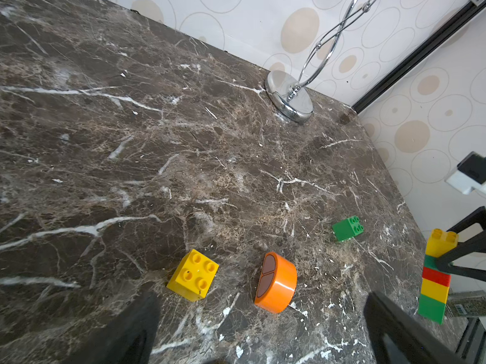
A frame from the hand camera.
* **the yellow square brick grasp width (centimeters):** 3.5
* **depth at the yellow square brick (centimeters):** 19.3
